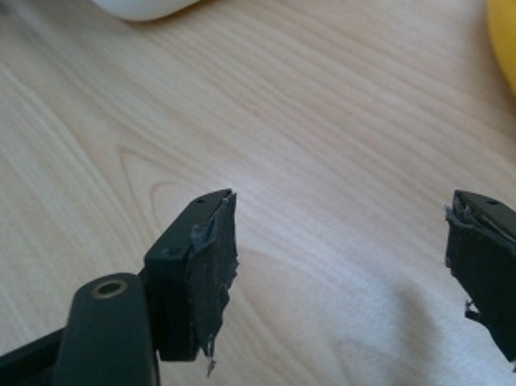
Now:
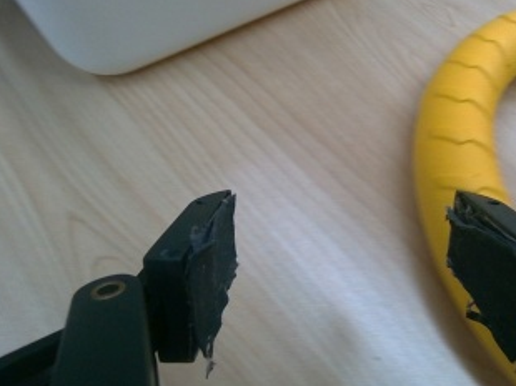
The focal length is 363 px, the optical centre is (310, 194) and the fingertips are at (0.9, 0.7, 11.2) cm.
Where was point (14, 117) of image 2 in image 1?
[53, 70]
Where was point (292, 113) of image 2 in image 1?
[344, 32]
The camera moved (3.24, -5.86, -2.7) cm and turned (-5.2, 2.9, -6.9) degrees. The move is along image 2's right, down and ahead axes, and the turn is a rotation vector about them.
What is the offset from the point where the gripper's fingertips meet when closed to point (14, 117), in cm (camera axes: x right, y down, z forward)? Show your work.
In image 1: (53, 70)
Lens distortion: small
Without the rotation = (53, 70) rotated by (5.2, -2.9, 6.9) degrees = (33, -8)
Disparity in y = -8 − 117 = -125 px
Pixels from centre = -8 − 194 = -202 px
Depth = (focal length × move down − pixels from centre × move ahead) ÷ disparity = (363 × (-5.86) − (-202) × (-2.7)) ÷ (-125) = (-2127.18 − 545.4) ÷ (-125) = -2672.58 ÷ (-125) = 21.4 cm
Right of the camera ≈ -17.7 cm
Down from the camera ≈ -4.6 cm
Offset = (right, down, depth) − fingertips = (-17.7, -4.6, 21.4) − (0.9, 0.7, 11.2) = (-18.6, -5.3, 10.2) cm
Would closing now pinch that exact spot? no
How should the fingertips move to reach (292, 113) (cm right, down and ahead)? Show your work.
In image 1: (344, 32)
Lens distortion: small
Without the rotation = (344, 32) rotated by (5.2, -2.9, 6.9) degrees = (349, -4)
Disparity in y = -4 − 113 = -117 px
Pixels from centre = -4 − 194 = -198 px
Depth = (focal length × move down − pixels from centre × move ahead) ÷ disparity = (363 × (-5.86) − (-198) × (-2.7)) ÷ (-117) = (-2127.18 − 534.6) ÷ (-117) = -2661.78 ÷ (-117) = 22.8 cm
Right of the camera = (x − centre x) × depth ÷ focal length = (292 − 310) × 22.8 ÷ 363 = -1.1 cm
Down from the camera = (y − centre y) × depth ÷ focal length = (113 − 194) × 22.8 ÷ 363 = -5.1 cm
Offset = (right, down, depth) − fingertips = (-1.1, -5.1, 22.8) − (0.9, 0.7, 11.2) = (-2.0, -5.8, 11.6) cm
Would closing now pinch that exact spot? no
